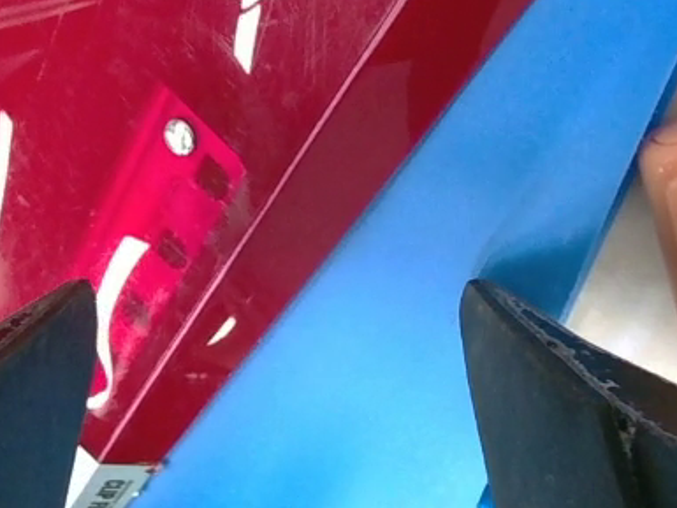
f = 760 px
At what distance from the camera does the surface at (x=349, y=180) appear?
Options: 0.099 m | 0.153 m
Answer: 0.153 m
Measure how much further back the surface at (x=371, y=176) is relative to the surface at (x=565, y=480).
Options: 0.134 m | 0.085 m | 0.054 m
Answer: 0.054 m
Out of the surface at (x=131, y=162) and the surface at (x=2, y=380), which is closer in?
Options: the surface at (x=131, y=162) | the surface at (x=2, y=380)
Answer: the surface at (x=2, y=380)
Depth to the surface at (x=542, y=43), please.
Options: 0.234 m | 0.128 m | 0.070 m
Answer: 0.128 m
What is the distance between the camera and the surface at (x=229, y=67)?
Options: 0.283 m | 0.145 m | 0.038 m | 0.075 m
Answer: 0.145 m
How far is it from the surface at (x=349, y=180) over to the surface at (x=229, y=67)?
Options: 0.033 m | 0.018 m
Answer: 0.033 m
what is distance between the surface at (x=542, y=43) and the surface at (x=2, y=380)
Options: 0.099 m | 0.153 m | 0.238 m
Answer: 0.099 m
